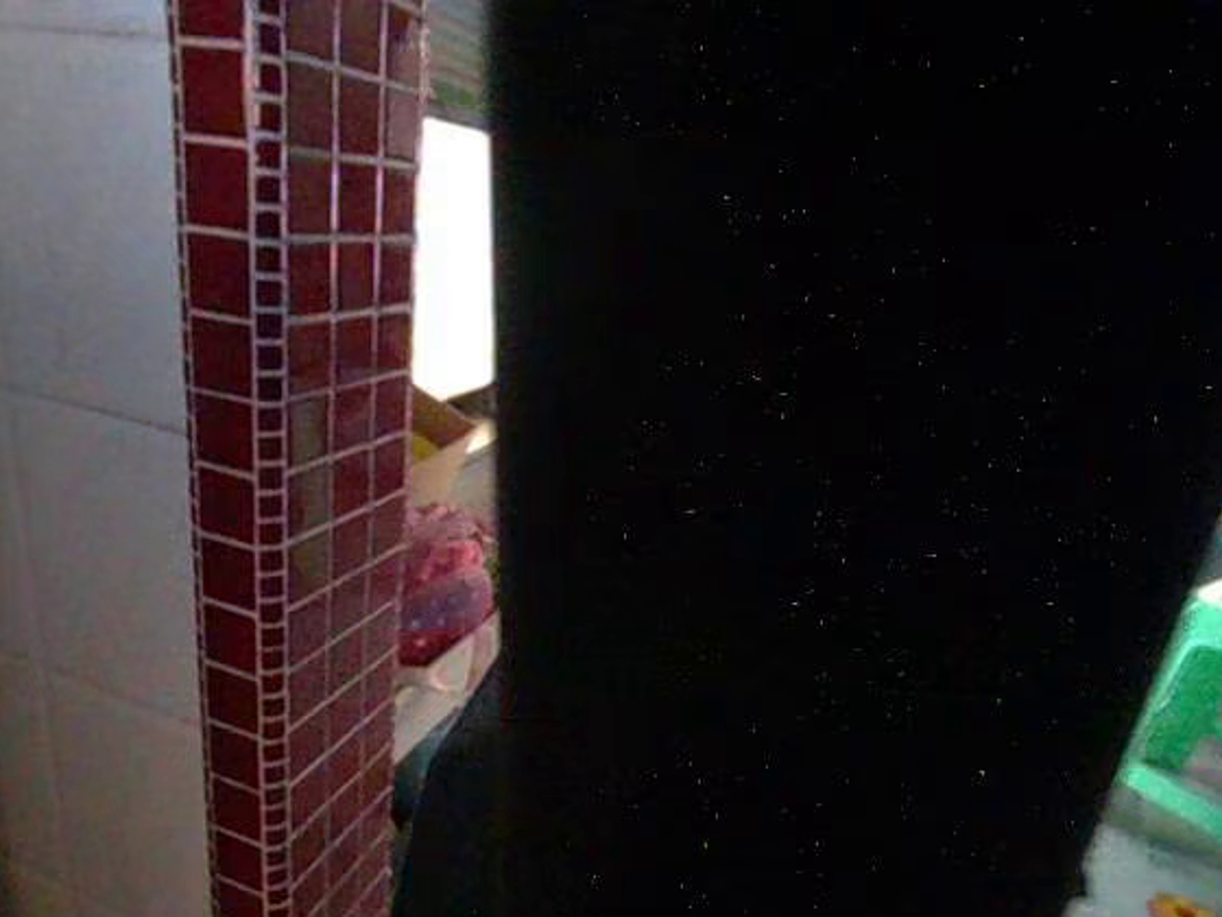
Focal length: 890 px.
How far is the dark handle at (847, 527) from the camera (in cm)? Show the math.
Physical size ≈ 4.2 cm
Edge pixels: (500, 479), (1194, 576)
Size in the image = √((1194 - 500)² + (576 - 479)²) = 701 px
Depth = focal length · physical size / size in the image = 890 · 4.2 / 701 = 5.3 cm
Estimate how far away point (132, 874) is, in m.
0.75
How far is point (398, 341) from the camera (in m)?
0.64
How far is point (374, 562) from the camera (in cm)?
67.8
